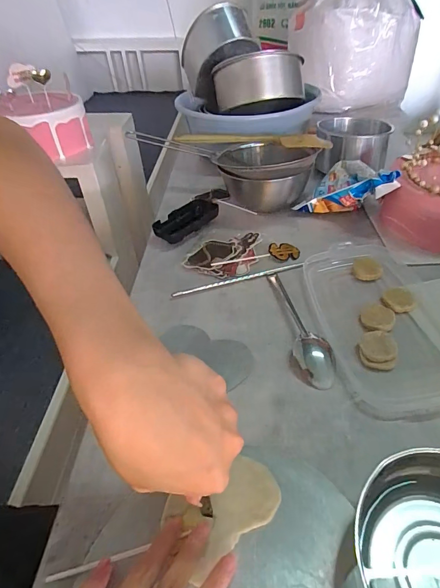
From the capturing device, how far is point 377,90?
0.969 m

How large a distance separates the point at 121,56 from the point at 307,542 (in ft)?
8.011

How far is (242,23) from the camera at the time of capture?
2.503ft

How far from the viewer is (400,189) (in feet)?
1.588

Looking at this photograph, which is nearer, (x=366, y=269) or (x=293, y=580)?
(x=293, y=580)

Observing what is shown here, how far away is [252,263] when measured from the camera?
507mm

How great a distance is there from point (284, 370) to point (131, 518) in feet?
0.589

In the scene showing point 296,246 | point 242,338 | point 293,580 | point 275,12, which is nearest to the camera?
point 293,580

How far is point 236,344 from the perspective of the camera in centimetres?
40.6

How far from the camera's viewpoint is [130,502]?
0.999ft

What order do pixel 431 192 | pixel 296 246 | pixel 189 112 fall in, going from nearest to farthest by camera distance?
pixel 431 192 < pixel 296 246 < pixel 189 112

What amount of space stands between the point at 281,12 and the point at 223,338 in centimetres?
142.6

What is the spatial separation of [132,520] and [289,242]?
396mm

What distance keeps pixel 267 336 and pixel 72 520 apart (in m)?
0.232

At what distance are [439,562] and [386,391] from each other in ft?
0.439

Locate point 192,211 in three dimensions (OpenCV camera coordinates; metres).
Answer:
(-0.041, -0.137, 0.602)

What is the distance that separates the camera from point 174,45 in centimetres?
189.8

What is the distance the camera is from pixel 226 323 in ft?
1.388

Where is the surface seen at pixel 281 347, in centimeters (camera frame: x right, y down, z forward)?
(6.9, 5.7, 39.7)

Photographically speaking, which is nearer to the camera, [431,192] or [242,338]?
[242,338]

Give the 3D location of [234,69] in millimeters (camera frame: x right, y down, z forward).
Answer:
(31, -425, 673)

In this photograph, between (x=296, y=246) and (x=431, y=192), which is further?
(x=296, y=246)

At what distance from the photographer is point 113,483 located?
318 mm
